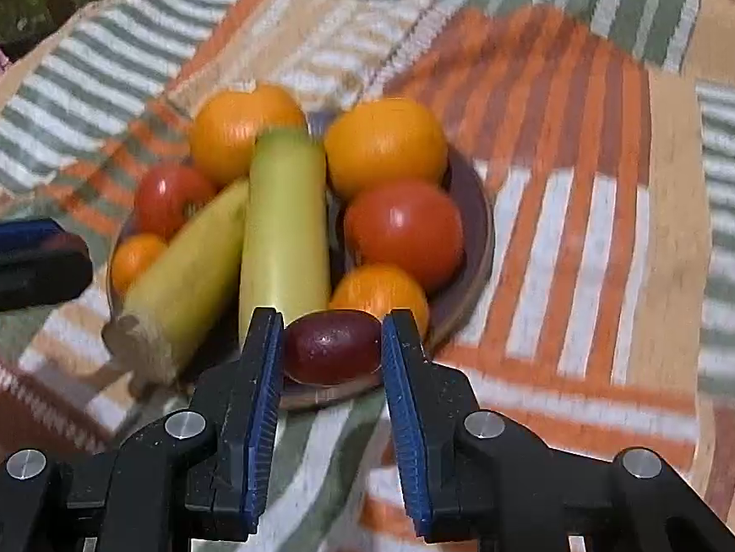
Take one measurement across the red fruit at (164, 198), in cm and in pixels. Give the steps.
True size ≈ 4.1 cm
Edge pixels: (138, 225), (195, 169)
Apparent size = √((195 - 138)² + (225 - 169)²) = 80 px
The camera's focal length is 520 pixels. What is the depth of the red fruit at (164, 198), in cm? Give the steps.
Depth = focal length × true size / apparent size = 520 × 4.1 / 80 = 26.6 cm
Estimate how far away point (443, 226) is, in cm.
20.3
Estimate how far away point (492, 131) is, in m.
0.285
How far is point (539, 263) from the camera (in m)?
0.220
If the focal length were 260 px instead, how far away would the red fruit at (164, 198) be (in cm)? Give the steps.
Depth = focal length × true size / apparent size = 260 × 4.1 / 80 = 13.3 cm
